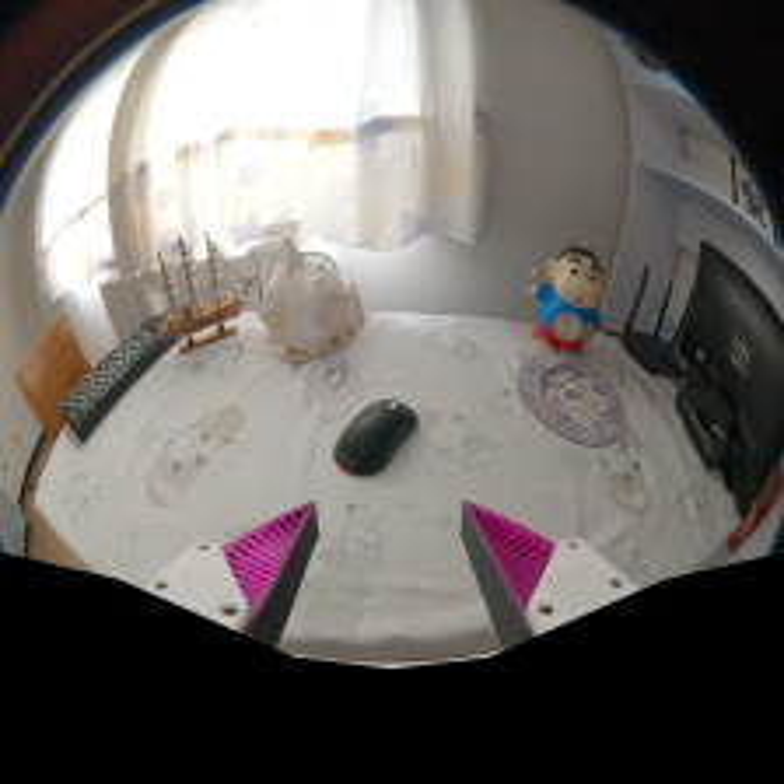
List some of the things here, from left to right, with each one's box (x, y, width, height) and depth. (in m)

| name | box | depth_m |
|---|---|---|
| wooden model ship | [158, 234, 98, 120] | 0.515 |
| large white seashell | [259, 238, 105, 122] | 0.462 |
| black computer mouse | [332, 399, 88, 77] | 0.371 |
| purple round mat | [518, 354, 108, 94] | 0.470 |
| cartoon boy figurine | [528, 245, 78, 109] | 0.508 |

